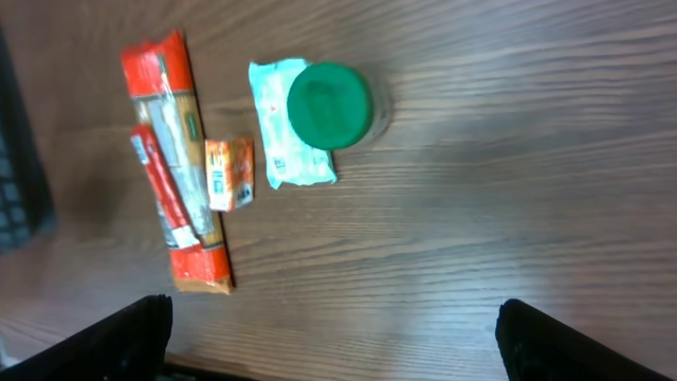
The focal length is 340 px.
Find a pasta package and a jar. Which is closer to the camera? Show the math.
Pasta package: at (156, 67), depth ≈ 36.8 cm
Jar: at (340, 107), depth ≈ 25.3 cm
Depths: 25.3 < 36.8
Closer to the camera: jar
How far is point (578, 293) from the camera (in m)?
0.30
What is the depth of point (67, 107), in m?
0.49
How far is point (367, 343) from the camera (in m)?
0.39
